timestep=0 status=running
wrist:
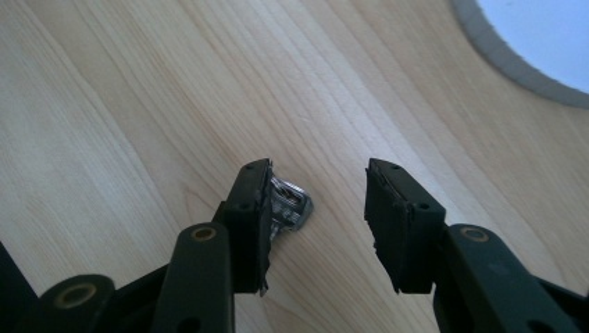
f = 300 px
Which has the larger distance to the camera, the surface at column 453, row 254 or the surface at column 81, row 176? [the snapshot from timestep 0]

surface at column 81, row 176

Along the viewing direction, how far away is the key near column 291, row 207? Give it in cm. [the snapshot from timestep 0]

15.5

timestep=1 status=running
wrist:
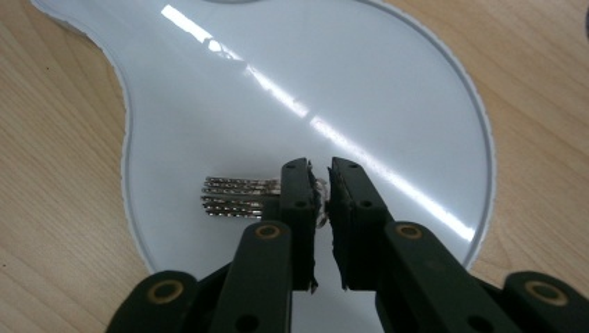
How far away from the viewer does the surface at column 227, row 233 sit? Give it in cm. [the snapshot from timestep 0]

7.0

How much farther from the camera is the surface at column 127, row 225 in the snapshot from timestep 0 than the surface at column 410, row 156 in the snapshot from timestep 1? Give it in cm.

2.3

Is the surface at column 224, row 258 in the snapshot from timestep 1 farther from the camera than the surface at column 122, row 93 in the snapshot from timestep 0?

no

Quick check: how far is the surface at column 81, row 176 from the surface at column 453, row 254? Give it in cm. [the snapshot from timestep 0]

18.0

